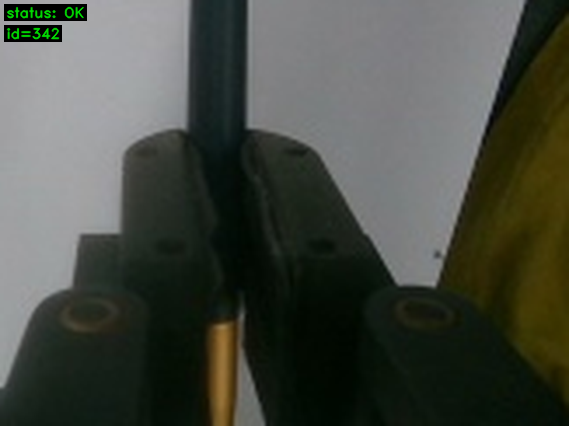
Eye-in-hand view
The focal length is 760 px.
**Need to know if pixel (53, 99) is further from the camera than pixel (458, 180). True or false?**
False.

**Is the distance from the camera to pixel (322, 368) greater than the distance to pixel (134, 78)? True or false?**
False.

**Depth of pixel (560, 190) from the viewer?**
300 millimeters.

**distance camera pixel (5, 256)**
164 millimeters.

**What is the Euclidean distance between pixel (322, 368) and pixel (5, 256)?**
114 millimeters.

